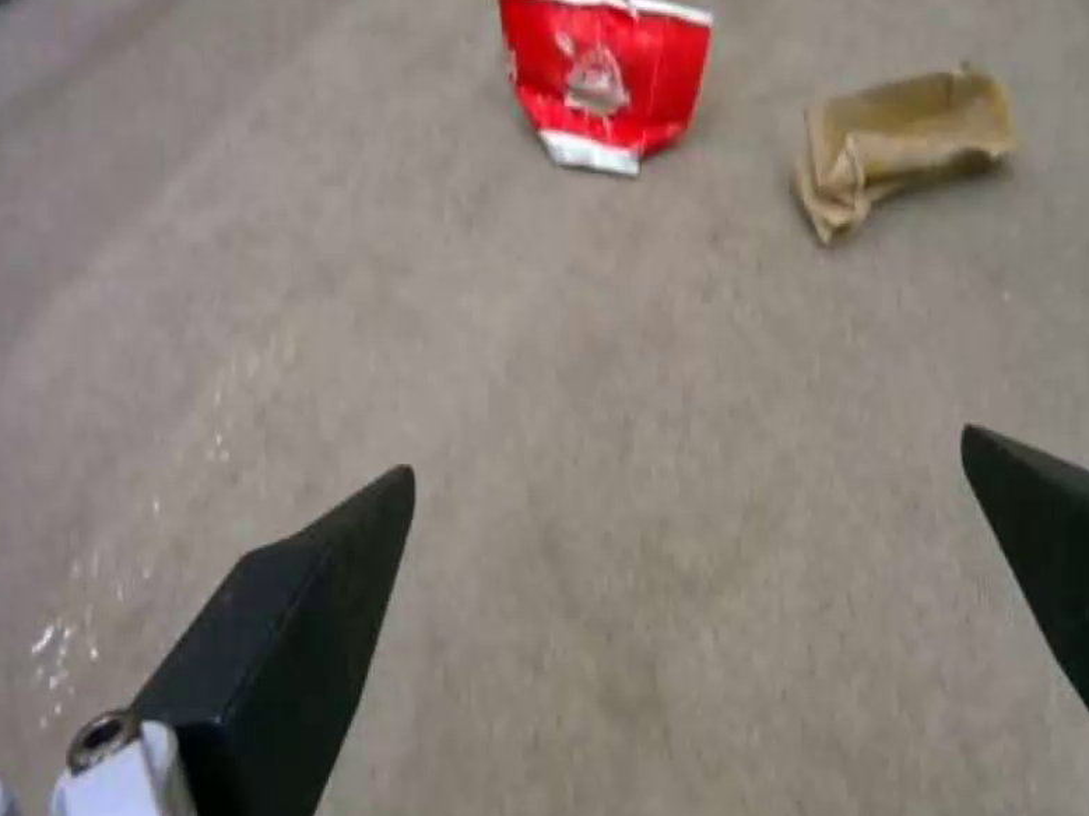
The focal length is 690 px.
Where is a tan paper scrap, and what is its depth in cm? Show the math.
Location: (898, 141)
Opposite edges: (793, 187), (1002, 90)
Span in pixels = sqrt((1002 - 793)^2 + (187 - 90)^2) = 230 px
True span ≈ 17.1 cm
Distance = focal length * true span / span in pixels = 690 * 17.1 / 230 = 51.3 cm
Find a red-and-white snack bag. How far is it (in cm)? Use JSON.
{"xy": [600, 74], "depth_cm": 52.8}
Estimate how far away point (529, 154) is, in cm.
55.1
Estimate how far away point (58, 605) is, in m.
0.345
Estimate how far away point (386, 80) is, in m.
0.606
